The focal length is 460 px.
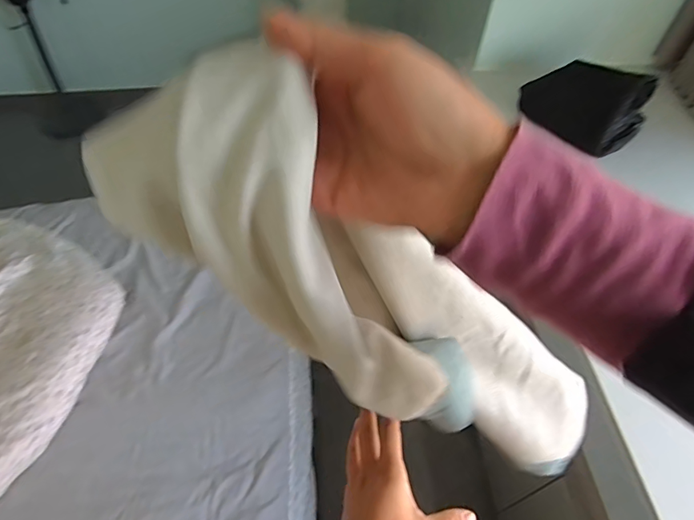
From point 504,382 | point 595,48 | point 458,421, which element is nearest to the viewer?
point 458,421

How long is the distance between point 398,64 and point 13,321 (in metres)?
1.034

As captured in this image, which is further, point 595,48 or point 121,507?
point 595,48

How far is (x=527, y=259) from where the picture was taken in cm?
18.6

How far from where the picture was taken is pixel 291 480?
83.9cm

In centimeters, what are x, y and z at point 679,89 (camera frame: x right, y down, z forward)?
(83.2, -42.7, 116.8)

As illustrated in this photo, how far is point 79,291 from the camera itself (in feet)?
3.004

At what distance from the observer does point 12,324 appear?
908 mm

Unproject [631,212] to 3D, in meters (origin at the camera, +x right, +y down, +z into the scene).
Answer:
(0.112, -0.019, 0.184)

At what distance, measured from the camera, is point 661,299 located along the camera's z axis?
0.184m

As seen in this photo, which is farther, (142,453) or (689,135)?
(689,135)

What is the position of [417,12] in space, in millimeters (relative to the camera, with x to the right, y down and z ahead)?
(303, -1072, 1983)

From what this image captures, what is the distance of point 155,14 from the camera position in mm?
2010

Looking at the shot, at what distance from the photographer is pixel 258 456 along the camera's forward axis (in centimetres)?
83.4

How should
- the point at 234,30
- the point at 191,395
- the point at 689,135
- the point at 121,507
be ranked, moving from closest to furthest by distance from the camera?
the point at 121,507, the point at 191,395, the point at 689,135, the point at 234,30

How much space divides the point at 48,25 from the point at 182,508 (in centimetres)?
206.5

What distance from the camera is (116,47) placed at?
2034mm

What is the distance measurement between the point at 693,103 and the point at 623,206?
4.092 ft

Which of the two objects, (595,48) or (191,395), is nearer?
(191,395)

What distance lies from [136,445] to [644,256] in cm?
87.8

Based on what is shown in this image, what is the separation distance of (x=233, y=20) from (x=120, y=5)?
18.82 inches

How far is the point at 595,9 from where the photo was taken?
4.434 feet

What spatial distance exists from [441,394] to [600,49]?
57.19 inches
